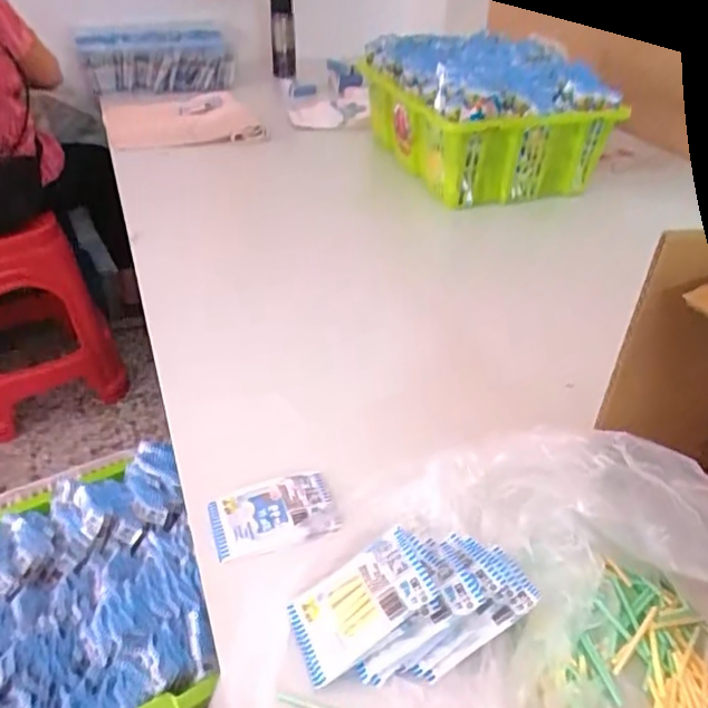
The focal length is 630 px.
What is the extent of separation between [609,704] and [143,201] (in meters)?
1.12

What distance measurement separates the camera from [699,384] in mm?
526

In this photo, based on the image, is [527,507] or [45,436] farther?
[45,436]

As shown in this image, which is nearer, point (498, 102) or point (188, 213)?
point (498, 102)

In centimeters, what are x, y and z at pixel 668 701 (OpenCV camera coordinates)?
(21.5, 23.8, 43.0)

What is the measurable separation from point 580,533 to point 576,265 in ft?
2.77

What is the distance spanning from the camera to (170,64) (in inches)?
56.48

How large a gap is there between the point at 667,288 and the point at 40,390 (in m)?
1.41

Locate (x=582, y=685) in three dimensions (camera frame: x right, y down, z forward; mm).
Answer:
(156, 226, 429)

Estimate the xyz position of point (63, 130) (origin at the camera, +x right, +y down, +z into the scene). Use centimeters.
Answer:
(-63.9, -49.2, 138.3)

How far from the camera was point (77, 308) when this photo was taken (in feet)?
4.60

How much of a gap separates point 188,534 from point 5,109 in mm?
823

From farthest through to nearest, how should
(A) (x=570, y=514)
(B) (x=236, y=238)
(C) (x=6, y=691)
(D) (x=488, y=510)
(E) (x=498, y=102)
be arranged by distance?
(B) (x=236, y=238)
(E) (x=498, y=102)
(C) (x=6, y=691)
(D) (x=488, y=510)
(A) (x=570, y=514)

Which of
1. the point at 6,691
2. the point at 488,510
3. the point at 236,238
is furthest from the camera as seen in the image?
the point at 236,238

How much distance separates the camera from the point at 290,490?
570mm

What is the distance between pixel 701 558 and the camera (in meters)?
0.42

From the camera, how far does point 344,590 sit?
0.47 m

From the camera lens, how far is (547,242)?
118.2 centimetres

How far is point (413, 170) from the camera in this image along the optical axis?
1.22 m

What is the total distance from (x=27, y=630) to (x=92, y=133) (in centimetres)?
108.7

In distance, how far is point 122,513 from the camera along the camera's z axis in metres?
0.78

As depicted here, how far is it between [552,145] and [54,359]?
118.4cm

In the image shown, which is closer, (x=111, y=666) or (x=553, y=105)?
(x=111, y=666)
